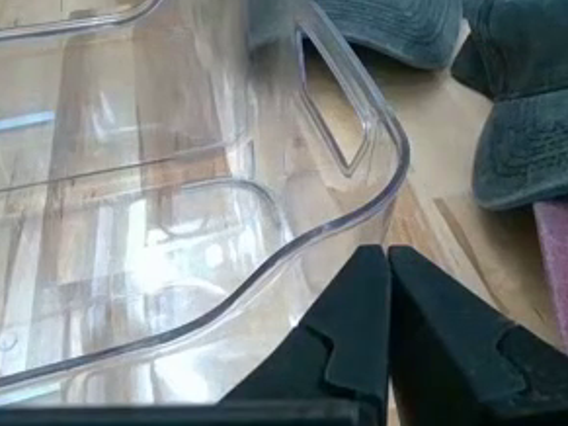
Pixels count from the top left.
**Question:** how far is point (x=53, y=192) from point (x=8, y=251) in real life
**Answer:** 0.039 metres

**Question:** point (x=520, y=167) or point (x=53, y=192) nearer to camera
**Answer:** point (x=520, y=167)

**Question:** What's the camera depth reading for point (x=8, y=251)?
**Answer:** 0.286 metres

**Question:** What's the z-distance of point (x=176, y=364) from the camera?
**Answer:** 0.240 metres

